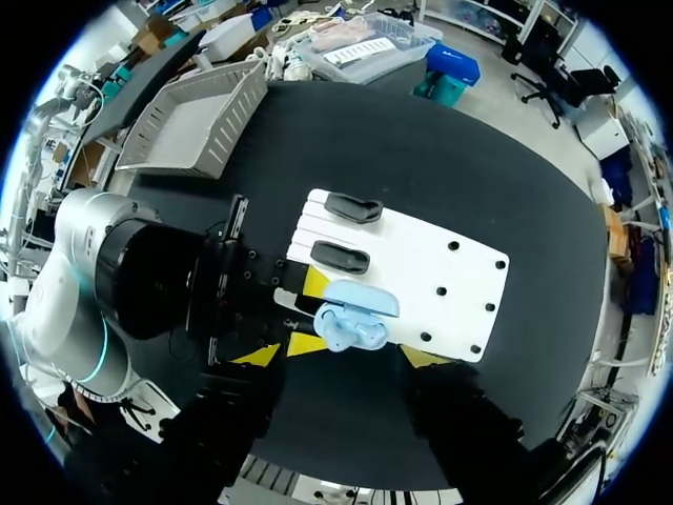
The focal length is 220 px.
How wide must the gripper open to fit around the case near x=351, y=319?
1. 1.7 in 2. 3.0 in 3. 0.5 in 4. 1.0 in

1

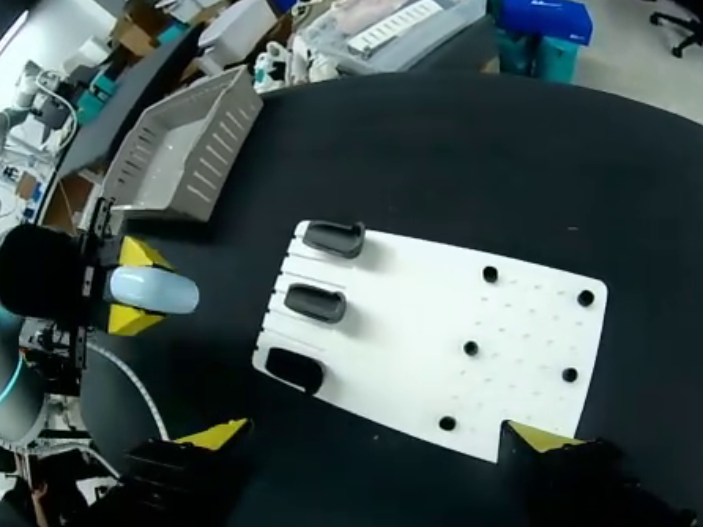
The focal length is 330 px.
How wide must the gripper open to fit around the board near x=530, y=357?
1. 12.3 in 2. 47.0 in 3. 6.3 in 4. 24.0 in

3

